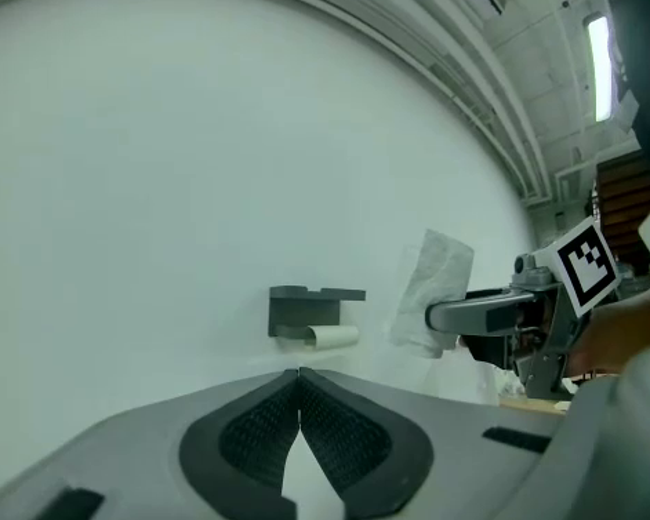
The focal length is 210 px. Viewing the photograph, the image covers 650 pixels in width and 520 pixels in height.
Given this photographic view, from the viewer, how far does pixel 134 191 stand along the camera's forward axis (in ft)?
0.930

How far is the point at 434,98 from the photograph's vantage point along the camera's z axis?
1.266 meters

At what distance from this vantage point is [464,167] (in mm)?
1189

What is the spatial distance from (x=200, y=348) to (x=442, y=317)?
14.53 inches

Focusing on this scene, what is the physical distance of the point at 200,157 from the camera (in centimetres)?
36.6

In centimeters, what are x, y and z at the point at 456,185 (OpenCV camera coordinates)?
(71.0, -39.5, 102.7)

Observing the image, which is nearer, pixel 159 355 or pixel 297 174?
pixel 159 355

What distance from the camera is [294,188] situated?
479 millimetres

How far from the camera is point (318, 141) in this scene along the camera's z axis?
1.809 ft

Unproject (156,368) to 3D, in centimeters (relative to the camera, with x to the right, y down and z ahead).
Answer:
(-28.3, 19.1, 26.0)

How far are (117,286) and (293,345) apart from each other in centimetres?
35.4

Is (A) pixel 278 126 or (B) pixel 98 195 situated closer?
(B) pixel 98 195

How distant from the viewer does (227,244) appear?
37.0 centimetres

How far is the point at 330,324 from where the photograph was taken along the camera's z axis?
453 mm

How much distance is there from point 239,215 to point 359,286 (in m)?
0.332

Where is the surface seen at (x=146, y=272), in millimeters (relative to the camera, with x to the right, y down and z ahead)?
(-306, 21, 281)

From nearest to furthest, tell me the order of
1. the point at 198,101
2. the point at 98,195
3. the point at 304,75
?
the point at 98,195
the point at 198,101
the point at 304,75

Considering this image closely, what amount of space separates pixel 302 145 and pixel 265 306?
0.426 metres

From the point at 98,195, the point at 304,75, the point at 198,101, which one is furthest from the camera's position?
the point at 304,75

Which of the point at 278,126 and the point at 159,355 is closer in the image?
the point at 159,355

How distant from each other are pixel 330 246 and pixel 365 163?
1.078 ft

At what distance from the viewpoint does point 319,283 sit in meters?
0.468

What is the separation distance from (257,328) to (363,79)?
1095mm
